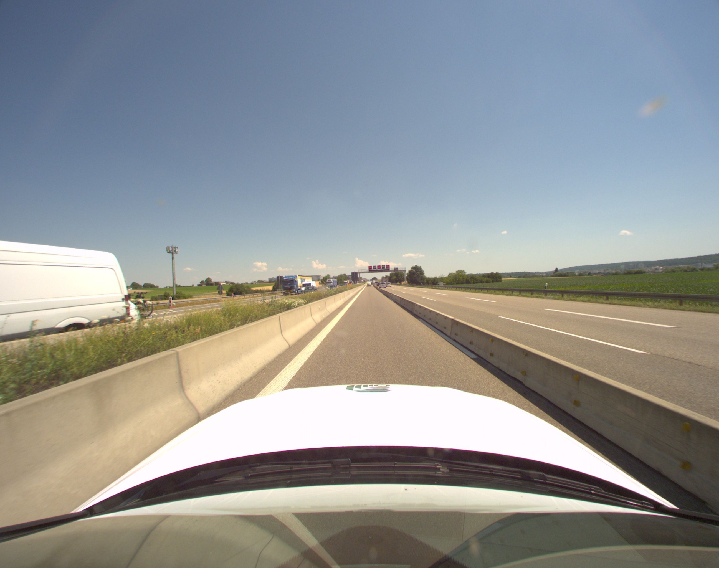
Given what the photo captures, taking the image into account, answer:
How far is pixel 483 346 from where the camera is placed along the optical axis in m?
5.40

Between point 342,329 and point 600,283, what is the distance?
291 ft

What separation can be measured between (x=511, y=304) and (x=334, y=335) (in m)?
14.3

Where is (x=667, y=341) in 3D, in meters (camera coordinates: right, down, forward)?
(7.34, 1.41, 6.52)

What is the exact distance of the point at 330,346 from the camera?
6626 mm

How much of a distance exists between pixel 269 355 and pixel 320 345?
1.63 metres

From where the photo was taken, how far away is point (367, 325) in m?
9.97

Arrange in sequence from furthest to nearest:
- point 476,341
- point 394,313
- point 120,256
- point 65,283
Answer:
1. point 394,313
2. point 120,256
3. point 65,283
4. point 476,341

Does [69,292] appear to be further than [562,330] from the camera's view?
No

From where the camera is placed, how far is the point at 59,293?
601 cm

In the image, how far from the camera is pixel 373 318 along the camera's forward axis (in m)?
11.8

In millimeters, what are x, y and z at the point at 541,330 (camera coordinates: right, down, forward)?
(5475, 1478, 8323)

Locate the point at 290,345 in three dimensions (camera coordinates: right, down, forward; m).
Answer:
(-1.83, 1.55, 6.67)

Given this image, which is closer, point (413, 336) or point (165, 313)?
point (165, 313)

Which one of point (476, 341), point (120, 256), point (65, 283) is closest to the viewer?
point (476, 341)

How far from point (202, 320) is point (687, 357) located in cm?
998

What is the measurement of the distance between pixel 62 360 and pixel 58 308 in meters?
4.53

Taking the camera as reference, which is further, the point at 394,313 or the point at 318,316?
the point at 394,313

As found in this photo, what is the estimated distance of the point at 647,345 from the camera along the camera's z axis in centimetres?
622

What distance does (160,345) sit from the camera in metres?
4.11

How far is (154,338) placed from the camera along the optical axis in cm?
417

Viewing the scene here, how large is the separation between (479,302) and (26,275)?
21298 millimetres

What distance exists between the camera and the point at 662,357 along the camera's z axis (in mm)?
5242
